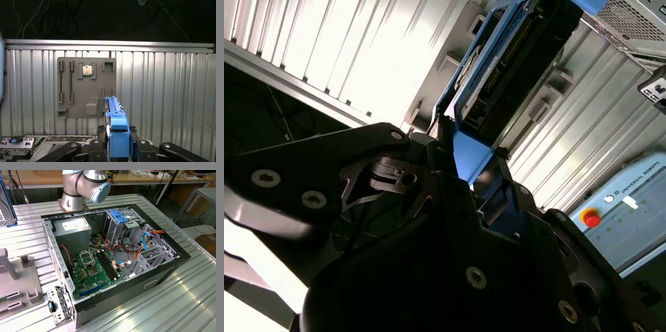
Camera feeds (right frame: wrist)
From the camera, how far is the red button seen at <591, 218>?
~0.523 metres

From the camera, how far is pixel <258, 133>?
~1.369 metres

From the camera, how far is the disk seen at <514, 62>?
~0.133 metres

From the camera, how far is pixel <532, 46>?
~0.130 metres

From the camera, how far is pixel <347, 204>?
~0.097 metres

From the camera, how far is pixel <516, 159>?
~0.525 metres

